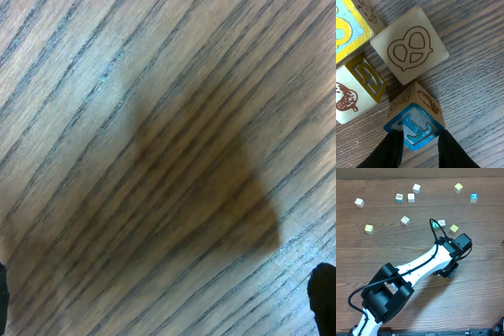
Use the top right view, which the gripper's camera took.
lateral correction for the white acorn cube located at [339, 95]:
left
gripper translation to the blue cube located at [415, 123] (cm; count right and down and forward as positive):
(0, -1, 0)
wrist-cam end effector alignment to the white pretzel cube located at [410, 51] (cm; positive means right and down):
(0, -5)
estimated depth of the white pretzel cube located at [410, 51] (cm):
8
